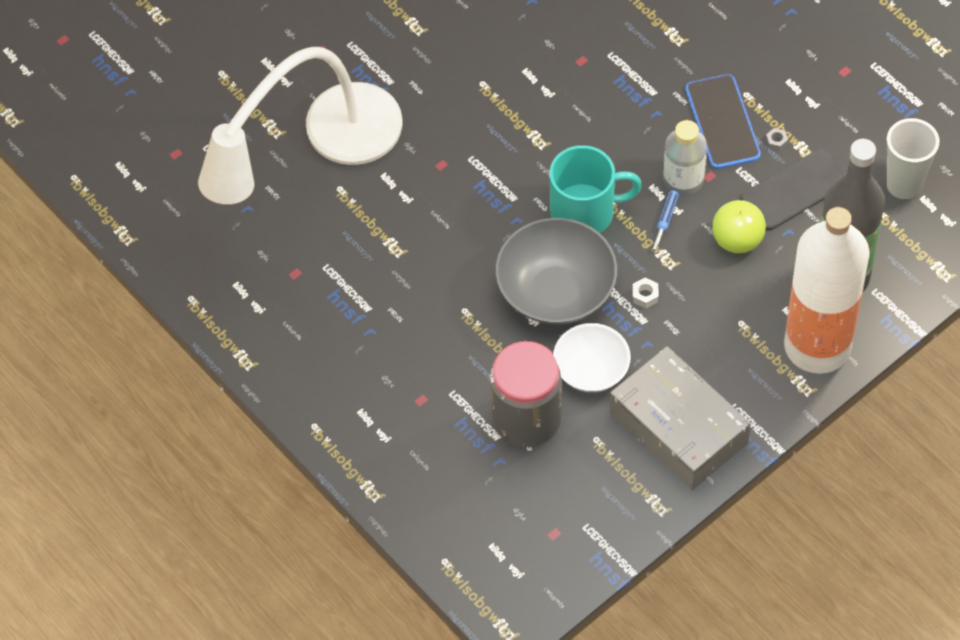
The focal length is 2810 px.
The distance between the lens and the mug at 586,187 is 3.80 metres.
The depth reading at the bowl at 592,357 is 3.67 metres.
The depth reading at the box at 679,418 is 3.56 metres.
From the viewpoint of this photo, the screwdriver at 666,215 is 3.77 metres away.
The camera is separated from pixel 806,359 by 3.63 metres.
